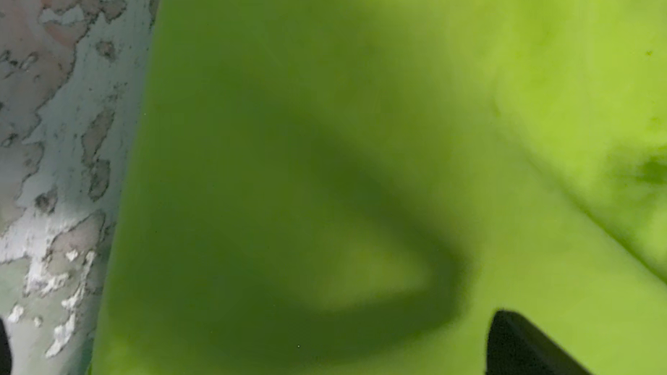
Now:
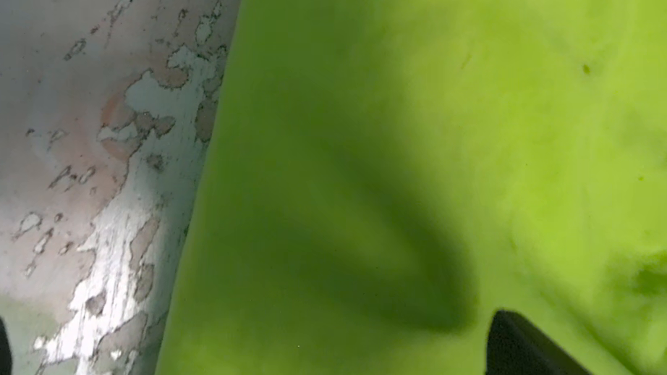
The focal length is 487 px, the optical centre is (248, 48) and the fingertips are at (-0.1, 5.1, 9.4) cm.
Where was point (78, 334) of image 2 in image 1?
[29, 233]
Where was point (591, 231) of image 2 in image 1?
[589, 110]
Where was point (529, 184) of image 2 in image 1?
[515, 48]
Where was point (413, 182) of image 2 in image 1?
[375, 22]
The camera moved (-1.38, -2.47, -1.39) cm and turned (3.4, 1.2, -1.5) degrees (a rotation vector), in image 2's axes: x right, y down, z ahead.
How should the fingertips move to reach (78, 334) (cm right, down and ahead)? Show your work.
In image 1: (29, 233)
Lens distortion: small
Without the rotation = (29, 233) rotated by (-3.4, -1.2, 1.5) degrees = (6, 263)
Shift in x = 6 - 78 = -72 px
Pixels from centre = 6 - 248 = -242 px
Depth = (focal length * move right - pixels from centre * move ahead) / shift = (487 * (-1.38) - (-242) * (-1.39)) / (-72) = (-672.06 - 336.38) / (-72) = -1008.44 / (-72) = 14.0 cm
Right of the camera ≈ -4.9 cm
Down from the camera ≈ 7.6 cm
From the fingertips = (right, down, depth) - fingertips = (-4.9, 7.6, 14.0) - (-0.1, 5.1, 9.4) = (-4.8, 2.5, 4.6) cm
If I closed now, would that point be between the fingertips? no
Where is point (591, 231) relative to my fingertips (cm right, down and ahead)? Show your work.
In image 1: (589, 110)
Lens distortion: small, but non-square pixels can throw off triangulation
Estimated depth ≈ 14.4 cm
Right of the camera ≈ 10.2 cm
Down from the camera ≈ 5.0 cm
From the fingertips = (right, down, depth) - fingertips = (10.2, 5.0, 14.4) - (-0.1, 5.1, 9.4) = (10.3, -0.1, 5.0) cm
If I closed now, would that point be between the fingertips? no
